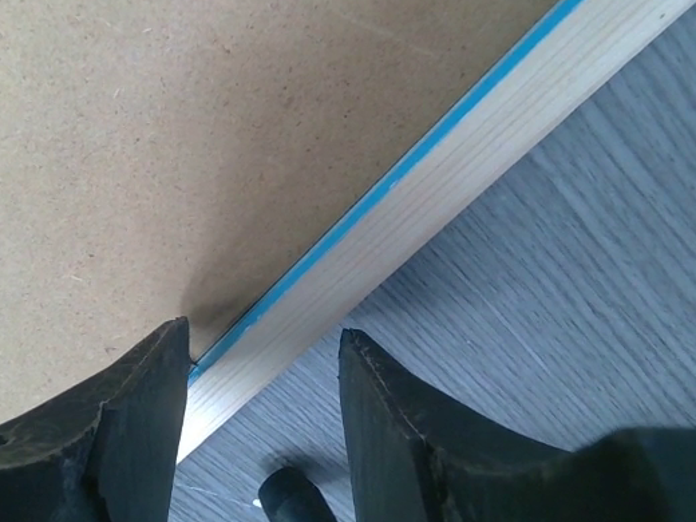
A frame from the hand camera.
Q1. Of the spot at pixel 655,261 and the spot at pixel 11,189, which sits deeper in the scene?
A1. The spot at pixel 655,261

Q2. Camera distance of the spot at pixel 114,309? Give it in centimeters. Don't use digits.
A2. Fifteen centimetres

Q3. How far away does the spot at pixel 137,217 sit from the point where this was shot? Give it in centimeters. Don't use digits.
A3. Fourteen centimetres

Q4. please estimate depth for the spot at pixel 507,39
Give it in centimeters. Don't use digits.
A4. Twelve centimetres

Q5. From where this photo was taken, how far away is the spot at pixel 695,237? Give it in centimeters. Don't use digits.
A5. Fifteen centimetres

